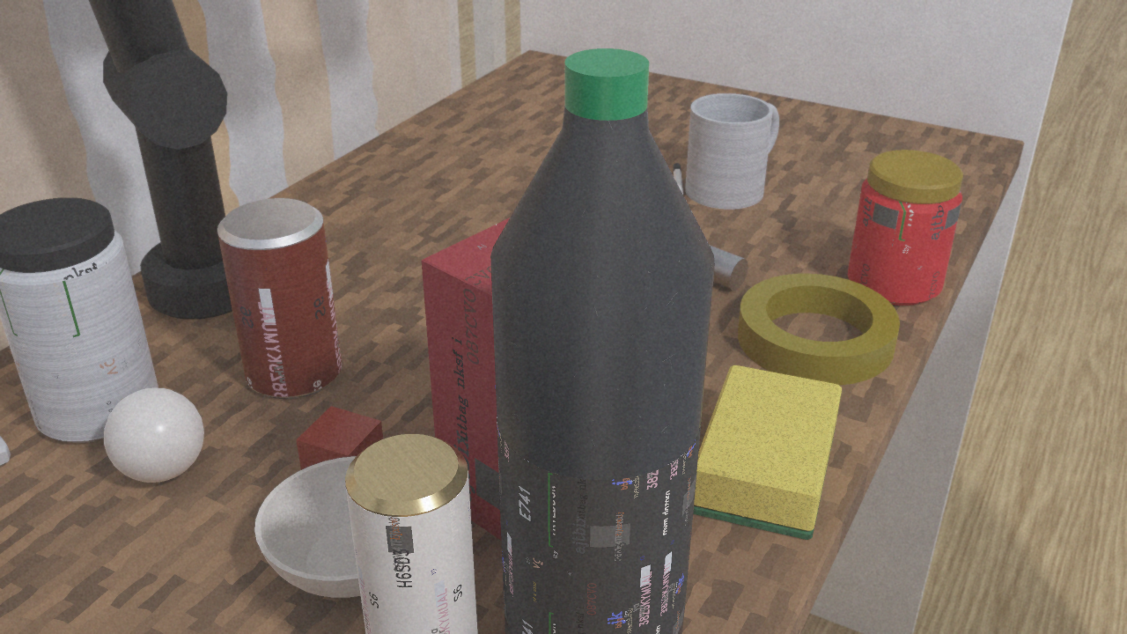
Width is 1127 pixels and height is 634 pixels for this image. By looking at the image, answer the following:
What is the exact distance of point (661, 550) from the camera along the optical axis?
46.6cm

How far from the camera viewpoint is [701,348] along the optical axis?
1.402ft

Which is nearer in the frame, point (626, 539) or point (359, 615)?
point (626, 539)

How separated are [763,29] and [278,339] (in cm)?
70.8

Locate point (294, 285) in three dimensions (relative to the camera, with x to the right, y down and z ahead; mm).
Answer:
(-170, -20, 690)

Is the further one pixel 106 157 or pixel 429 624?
pixel 106 157

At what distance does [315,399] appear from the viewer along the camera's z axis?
0.74 metres

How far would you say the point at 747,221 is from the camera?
3.143 ft

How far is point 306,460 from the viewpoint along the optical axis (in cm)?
64.8

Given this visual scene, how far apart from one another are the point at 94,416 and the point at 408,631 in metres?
0.31

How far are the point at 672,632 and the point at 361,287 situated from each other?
446mm

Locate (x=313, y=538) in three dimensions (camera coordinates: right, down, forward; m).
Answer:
(-0.142, 0.125, 0.616)

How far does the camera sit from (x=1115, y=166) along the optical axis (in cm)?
286.5

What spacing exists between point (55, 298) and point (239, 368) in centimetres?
15.6

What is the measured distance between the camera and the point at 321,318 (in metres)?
0.72

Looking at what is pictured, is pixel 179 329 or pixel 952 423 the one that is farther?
pixel 952 423

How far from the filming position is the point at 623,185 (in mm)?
389

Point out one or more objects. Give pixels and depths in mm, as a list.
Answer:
- jar [906,225]: 798 mm
- can [281,297]: 690 mm
